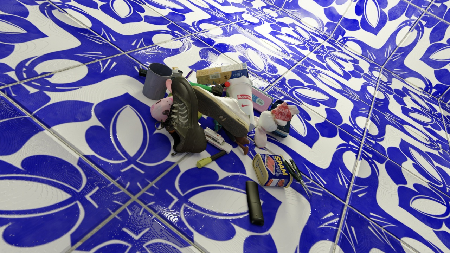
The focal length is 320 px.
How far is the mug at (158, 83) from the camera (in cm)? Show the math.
Edges: (166, 65), (153, 100)
Real size parallel to the image plane ≈ 13.0 cm
Size in the image = sqrt((166 - 153)^2 + (100 - 65)^2) = 37 px
Distance from the camera = focal length * real size / size in the image = 320 * 13.0 / 37 = 112.4 cm
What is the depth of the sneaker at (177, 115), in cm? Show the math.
Edges: (176, 77), (193, 153)
Real size parallel to the image plane ≈ 23.2 cm
Size in the image = sqrt((193 - 176)^2 + (153 - 77)^2) = 78 px
Distance from the camera = focal length * real size / size in the image = 320 * 23.2 / 78 = 95.2 cm
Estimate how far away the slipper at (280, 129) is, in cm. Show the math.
Edges: (278, 100), (282, 138)
Real size parallel to the image plane ≈ 15.3 cm
Size in the image = sqrt((282 - 278)^2 + (138 - 100)^2) = 38 px
Distance from the camera = focal length * real size / size in the image = 320 * 15.3 / 38 = 128.8 cm
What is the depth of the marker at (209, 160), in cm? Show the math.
Edges: (196, 166), (226, 151)
Real size parallel to the image plane ≈ 10.1 cm
Size in the image = sqrt((226 - 196)^2 + (166 - 151)^2) = 34 px
Distance from the camera = focal length * real size / size in the image = 320 * 10.1 / 34 = 95.1 cm
